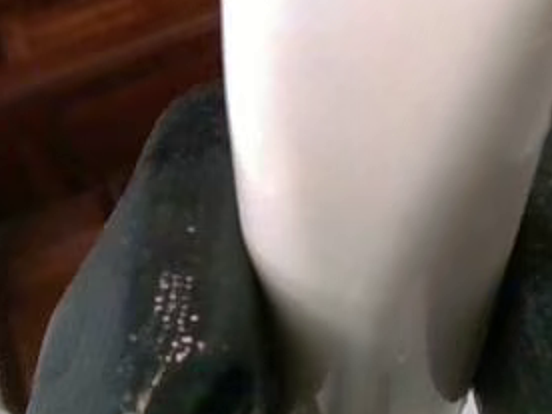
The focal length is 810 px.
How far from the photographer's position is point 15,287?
0.813 metres

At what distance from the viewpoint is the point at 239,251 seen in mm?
63

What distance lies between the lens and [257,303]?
0.205 feet

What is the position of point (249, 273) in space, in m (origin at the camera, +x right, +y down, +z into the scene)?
(-0.002, 0.005, 0.063)

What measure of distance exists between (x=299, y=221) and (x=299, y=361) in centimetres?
1.4

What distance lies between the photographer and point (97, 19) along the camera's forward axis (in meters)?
0.831

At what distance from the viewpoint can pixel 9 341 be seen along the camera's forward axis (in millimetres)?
762

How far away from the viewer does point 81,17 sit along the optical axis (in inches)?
32.89

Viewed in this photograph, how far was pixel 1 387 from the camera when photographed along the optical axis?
0.702 m

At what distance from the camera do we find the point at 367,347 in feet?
0.211

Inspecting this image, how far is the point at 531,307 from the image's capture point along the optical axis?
6.3 cm

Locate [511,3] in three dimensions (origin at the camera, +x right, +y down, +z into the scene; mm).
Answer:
(22, -20, 76)

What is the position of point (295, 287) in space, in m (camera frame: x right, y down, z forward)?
(0.001, 0.006, 0.062)
